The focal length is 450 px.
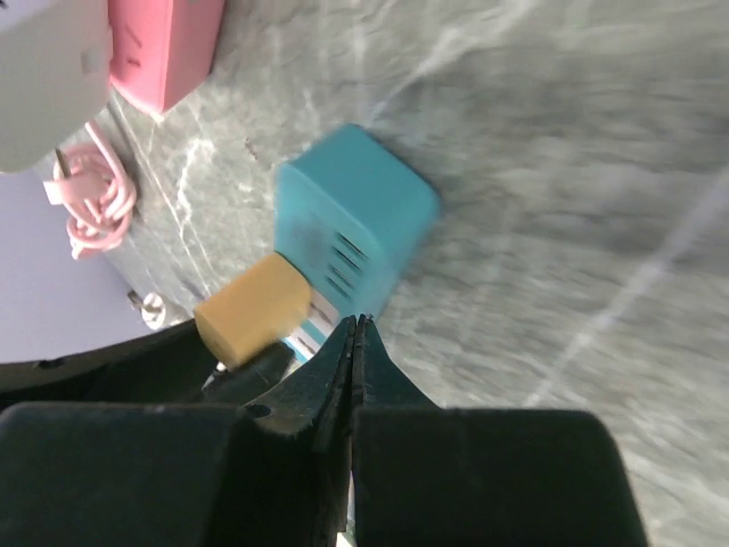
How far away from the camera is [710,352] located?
5.22 inches

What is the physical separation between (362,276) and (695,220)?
0.099 metres

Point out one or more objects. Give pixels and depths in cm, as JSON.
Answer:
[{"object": "pink block", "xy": [165, 46], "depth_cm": 14.9}, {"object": "plug", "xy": [253, 308], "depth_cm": 18.2}]

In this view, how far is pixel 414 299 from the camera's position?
0.213 m

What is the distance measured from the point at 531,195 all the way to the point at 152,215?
0.341 meters

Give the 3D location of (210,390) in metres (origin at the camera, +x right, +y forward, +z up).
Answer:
(-0.064, 0.175, -0.047)

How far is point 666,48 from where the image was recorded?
9.1 cm

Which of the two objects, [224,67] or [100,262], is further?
[100,262]

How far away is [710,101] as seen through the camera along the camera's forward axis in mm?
93

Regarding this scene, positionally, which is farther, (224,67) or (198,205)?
(198,205)

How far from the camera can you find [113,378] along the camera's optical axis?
17.8 centimetres

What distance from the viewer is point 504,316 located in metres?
0.181

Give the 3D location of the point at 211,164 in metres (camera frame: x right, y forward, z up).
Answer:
(-0.091, 0.251, 0.060)

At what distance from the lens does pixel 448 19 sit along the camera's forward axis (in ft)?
0.379

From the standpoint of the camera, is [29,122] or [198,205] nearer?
[29,122]

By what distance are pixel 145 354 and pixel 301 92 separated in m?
0.123

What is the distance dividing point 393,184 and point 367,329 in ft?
0.169

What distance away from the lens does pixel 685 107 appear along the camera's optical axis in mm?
96
